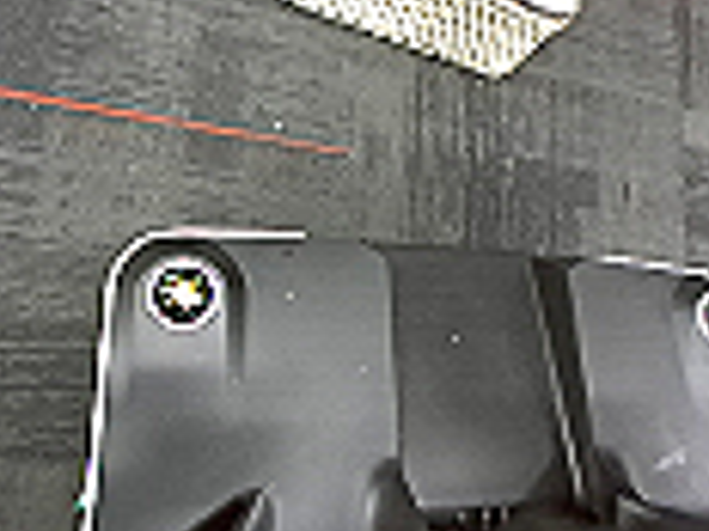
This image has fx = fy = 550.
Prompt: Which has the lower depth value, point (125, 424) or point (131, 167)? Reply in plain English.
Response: Point (125, 424) is the nearer one.

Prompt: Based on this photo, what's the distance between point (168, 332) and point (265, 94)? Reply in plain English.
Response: 441 mm

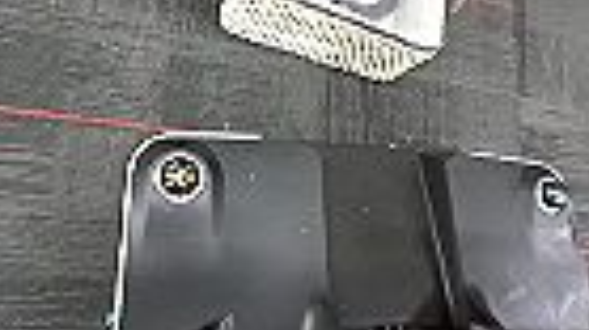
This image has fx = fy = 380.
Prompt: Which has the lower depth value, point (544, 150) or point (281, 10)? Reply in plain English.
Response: Point (281, 10) is the nearer one.

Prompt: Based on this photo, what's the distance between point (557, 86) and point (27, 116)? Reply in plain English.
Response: 1230 mm

